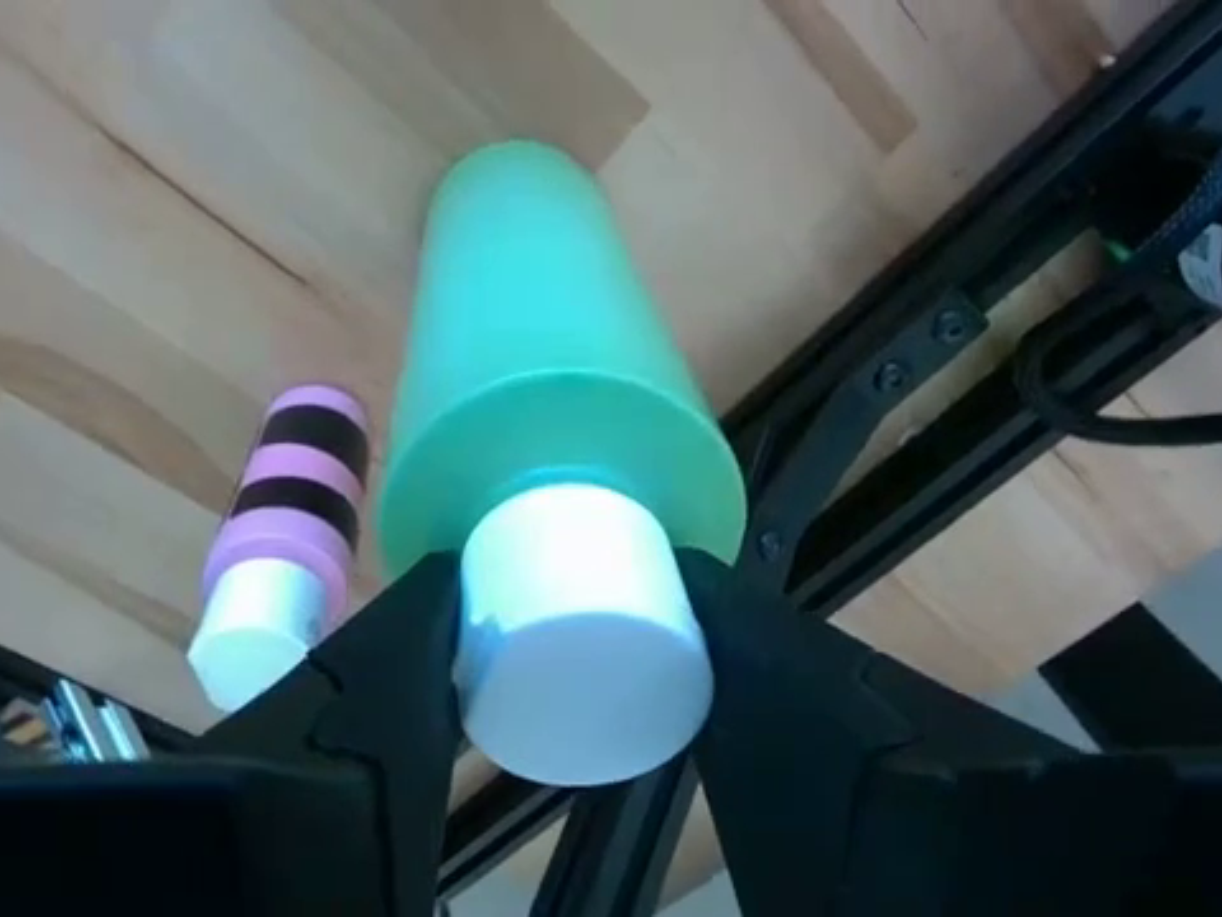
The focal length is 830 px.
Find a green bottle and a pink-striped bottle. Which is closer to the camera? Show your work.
Green bottle: at (563, 472), depth ~ 10.0 cm
Pink-striped bottle: at (281, 561), depth ~ 18.1 cm
Depths: 10.0 < 18.1
Closer to the camera: green bottle
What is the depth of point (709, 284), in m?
0.23
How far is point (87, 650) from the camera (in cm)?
29.6
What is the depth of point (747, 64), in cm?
20.4
